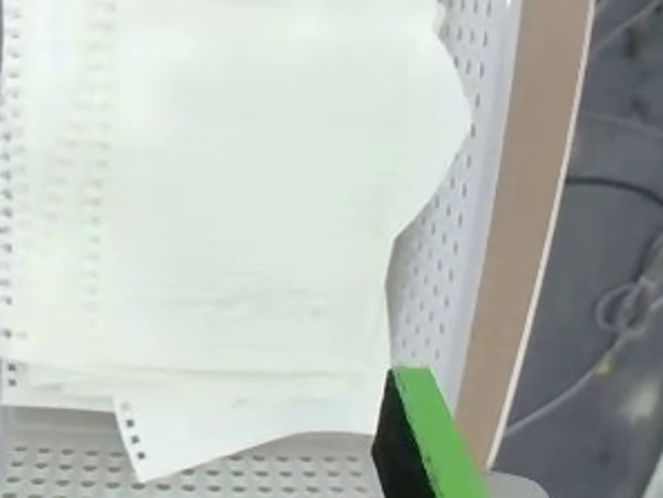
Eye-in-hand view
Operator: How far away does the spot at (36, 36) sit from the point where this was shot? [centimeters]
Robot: Somewhere near 31.5 cm.
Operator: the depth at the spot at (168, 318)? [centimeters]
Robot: The spot at (168, 318) sits about 36.6 cm away.
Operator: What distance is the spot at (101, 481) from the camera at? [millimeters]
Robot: About 360 mm from the camera.
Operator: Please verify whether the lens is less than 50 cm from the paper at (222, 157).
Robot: yep
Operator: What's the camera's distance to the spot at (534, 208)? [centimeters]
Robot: That's 39.0 cm.
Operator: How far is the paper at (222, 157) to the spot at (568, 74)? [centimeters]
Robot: They're about 16.9 cm apart.
